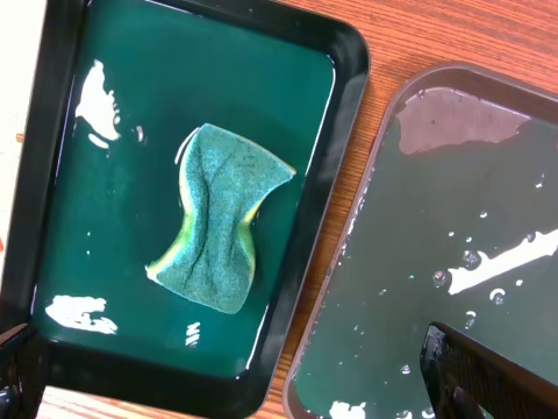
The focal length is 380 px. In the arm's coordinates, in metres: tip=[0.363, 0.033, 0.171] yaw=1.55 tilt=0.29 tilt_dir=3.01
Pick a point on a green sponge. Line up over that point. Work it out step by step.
Green sponge: at (231, 172)
Spot straight below the gripper: (226, 224)
Gap right in the picture ≈ 0.003 m
Gap up in the picture ≈ 0.033 m
Picture right, in the arm's axes = (cos(yaw), sin(yaw)) = (cos(1.55), sin(1.55)) = (0.021, 1.000)
Picture up, in the arm's axes = (-sin(yaw), cos(yaw)) = (-1.000, 0.021)
Move = gap right · picture right + gap up · picture up = 0.003 · (0.021, 1.000) + 0.033 · (-1.000, 0.021) = (-0.033, 0.004) m
New position = tip + move = (0.363, 0.033) + (-0.033, 0.004) = (0.330, 0.037) m
Length of the move = √((-0.033)² + 0.004²) = 0.033 m
Lined up to begin with (within 0.02 m)? 0.033 ≥ 0.02, so no
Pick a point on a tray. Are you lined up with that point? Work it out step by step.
Tray: at (245, 65)
Spot straight below the gripper: (226, 224)
Gap right in the picture ≈ 0.013 m
Gap up in the picture ≈ 0.102 m
Picture right, in the arm's axes = (cos(yaw), sin(yaw)) = (cos(1.55), sin(1.55)) = (0.021, 1.000)
Picture up, in the arm's axes = (-sin(yaw), cos(yaw)) = (-1.000, 0.021)
Move = gap right · picture right + gap up · picture up = 0.013 · (0.021, 1.000) + 0.102 · (-1.000, 0.021) = (-0.102, 0.015) m
New position = tip + move = (0.363, 0.033) + (-0.102, 0.015) = (0.261, 0.048) m
Length of the move = √((-0.102)² + 0.015²) = 0.103 m
Lined up (within 0.02 m)? 0.103 ≥ 0.02, so no
